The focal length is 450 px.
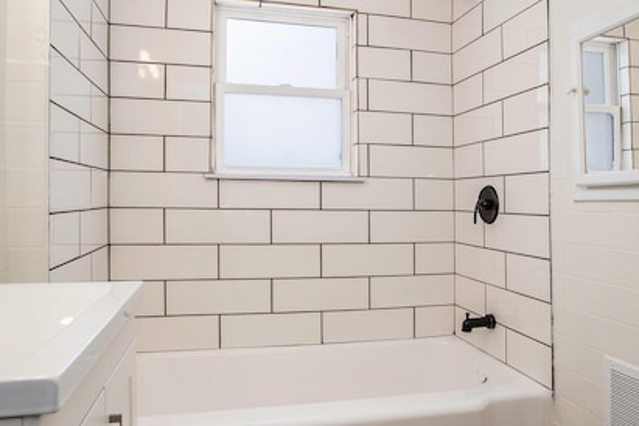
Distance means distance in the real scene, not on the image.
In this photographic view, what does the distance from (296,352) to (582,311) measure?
1281 mm

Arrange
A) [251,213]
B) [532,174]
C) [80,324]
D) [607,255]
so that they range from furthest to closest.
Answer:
[251,213] > [532,174] > [607,255] > [80,324]

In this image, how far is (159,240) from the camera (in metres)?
2.16

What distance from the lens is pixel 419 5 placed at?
237cm

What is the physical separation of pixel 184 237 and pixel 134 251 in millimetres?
227

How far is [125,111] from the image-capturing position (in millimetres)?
2124

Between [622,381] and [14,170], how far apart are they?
2002 mm

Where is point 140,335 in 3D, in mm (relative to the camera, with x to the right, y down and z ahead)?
(-826, 566, 2167)

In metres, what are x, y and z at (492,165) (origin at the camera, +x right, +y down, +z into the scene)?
(0.81, -0.22, 2.08)

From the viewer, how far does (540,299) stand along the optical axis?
1788mm

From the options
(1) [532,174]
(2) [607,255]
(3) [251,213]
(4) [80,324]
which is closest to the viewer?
(4) [80,324]

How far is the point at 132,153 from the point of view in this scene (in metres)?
2.14

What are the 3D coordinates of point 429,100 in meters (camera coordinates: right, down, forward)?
(0.59, -0.60, 2.38)

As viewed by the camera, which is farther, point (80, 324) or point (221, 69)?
point (221, 69)

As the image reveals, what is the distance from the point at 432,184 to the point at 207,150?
1167 millimetres

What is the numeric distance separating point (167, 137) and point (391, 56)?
1194 millimetres

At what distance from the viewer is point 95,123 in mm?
1907

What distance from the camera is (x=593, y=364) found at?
1547 millimetres

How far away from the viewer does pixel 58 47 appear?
1487 millimetres

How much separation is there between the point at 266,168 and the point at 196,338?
2.90 feet

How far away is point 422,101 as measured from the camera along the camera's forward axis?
237cm

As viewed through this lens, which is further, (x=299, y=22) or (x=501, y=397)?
(x=299, y=22)

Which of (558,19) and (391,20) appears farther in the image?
(391,20)
